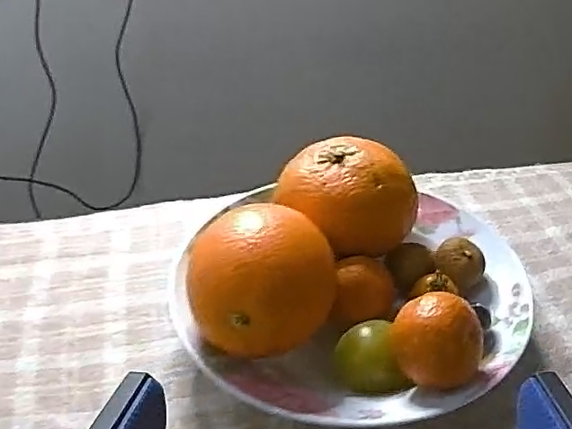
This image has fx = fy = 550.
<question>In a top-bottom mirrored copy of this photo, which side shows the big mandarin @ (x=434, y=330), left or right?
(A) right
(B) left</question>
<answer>(A) right</answer>
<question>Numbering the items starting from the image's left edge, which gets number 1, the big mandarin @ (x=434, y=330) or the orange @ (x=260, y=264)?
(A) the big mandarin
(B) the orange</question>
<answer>(B) the orange</answer>
